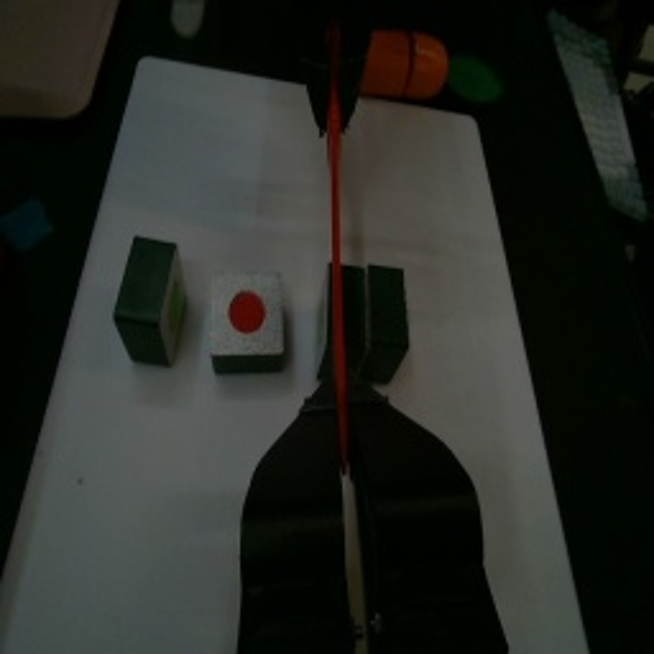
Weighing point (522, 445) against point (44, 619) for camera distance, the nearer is point (44, 619).
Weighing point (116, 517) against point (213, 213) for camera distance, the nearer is point (116, 517).
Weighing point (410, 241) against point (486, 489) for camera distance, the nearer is point (486, 489).
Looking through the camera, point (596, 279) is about 26.0 cm away.
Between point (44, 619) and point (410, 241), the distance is 22.8 cm.
